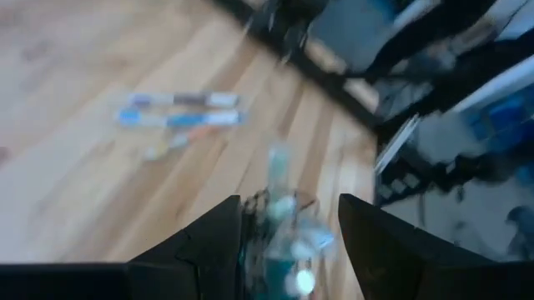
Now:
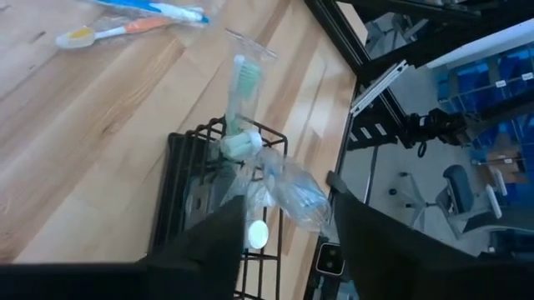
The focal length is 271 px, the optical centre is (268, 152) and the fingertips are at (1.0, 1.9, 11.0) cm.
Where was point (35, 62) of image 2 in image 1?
[132, 171]
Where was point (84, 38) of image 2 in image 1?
[162, 150]
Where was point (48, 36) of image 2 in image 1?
[139, 151]
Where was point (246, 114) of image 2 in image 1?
[282, 185]
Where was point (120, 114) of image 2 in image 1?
[188, 197]
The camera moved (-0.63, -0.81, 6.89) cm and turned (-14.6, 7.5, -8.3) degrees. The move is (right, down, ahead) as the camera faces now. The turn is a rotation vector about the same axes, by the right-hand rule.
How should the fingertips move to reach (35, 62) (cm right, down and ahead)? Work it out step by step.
Same point in image 1: (132, 171)
Lens distortion: small
With the camera's turn undone = (132, 171) rotated by (14.6, -7.5, 8.3) degrees = (84, 75)
Disparity in x = 84 - 35 = 49 px
Pixels from centre = 84 - 268 = -184 px
Depth = (focal length × move right - pixels from centre × move ahead) / disparity = (271 × (-0.63) - (-184) × 6.89) / 49 = (-170.73 - (-1267.76)) / 49 = 1097.03 / 49 = 22.4 cm
Right of the camera ≈ -19.6 cm
Down from the camera ≈ -7.6 cm
Offset = (right, down, depth) - fingertips = (-19.6, -7.6, 22.4) - (1.0, 1.9, 11.0) = (-20.6, -9.5, 11.4) cm
Between the fingers? no
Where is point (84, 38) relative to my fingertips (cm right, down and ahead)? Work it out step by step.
Same point in image 1: (162, 150)
Lens distortion: small
With the camera's turn undone = (162, 150) rotated by (14.6, -7.5, 8.3) degrees = (120, 57)
Disparity in x = 120 - 84 = 36 px
Pixels from centre = 120 - 268 = -148 px
Depth = (focal length × move right - pixels from centre × move ahead) / disparity = (271 × (-0.63) - (-148) × 6.89) / 36 = (-170.73 - (-1019.72)) / 36 = 848.99 / 36 = 23.6 cm
Right of the camera ≈ -16.3 cm
Down from the camera ≈ -10.1 cm
Offset = (right, down, depth) - fingertips = (-16.3, -10.1, 23.6) - (1.0, 1.9, 11.0) = (-17.3, -12.0, 12.6) cm
Between the fingers? no
